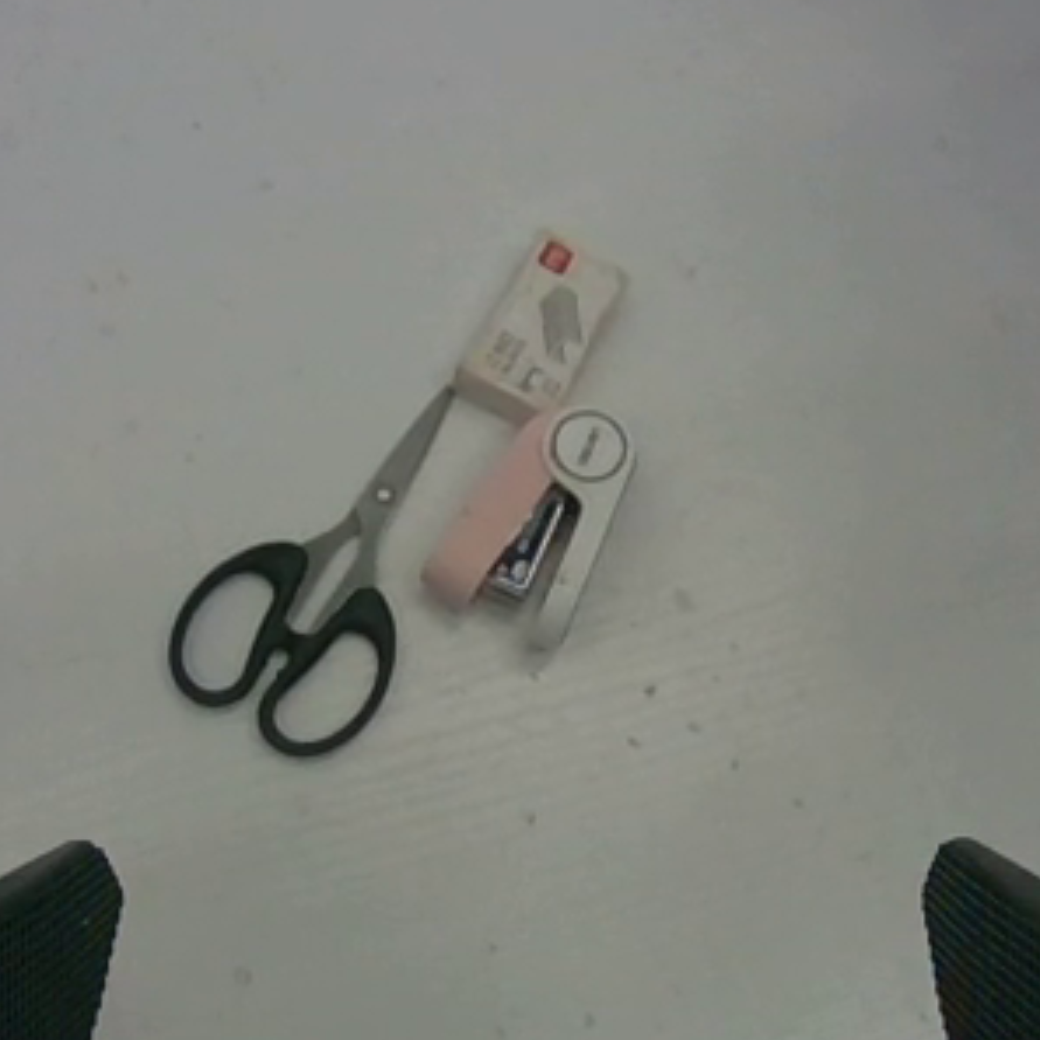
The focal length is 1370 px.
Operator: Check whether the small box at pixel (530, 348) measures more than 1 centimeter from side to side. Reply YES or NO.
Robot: YES.
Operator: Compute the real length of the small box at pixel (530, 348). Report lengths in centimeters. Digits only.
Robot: 5.5
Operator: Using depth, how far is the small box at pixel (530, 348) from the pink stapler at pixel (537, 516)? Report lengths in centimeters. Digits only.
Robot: 5.3
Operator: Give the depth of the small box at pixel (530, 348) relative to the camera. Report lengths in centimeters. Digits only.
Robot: 38.8
